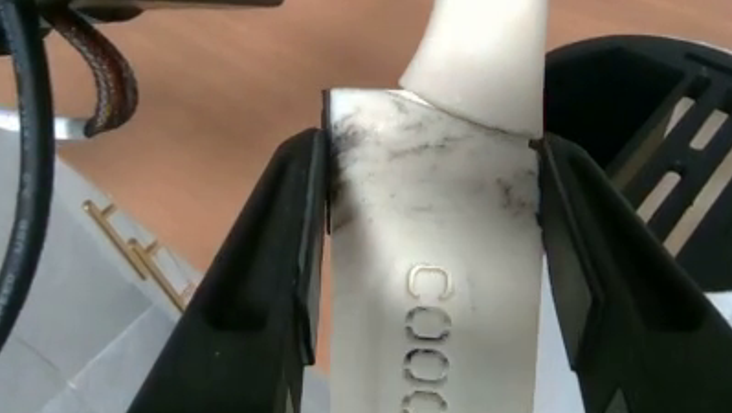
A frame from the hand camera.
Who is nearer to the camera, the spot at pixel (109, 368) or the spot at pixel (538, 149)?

spot at pixel (538, 149)

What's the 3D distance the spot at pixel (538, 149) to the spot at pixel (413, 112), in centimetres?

2.6

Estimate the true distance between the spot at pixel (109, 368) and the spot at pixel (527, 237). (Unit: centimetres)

141.3

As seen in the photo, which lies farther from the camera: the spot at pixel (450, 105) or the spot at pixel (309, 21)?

spot at pixel (309, 21)

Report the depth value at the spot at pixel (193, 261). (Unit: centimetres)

51.6

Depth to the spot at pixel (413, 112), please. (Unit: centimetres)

12.3

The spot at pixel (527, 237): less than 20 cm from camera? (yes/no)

yes

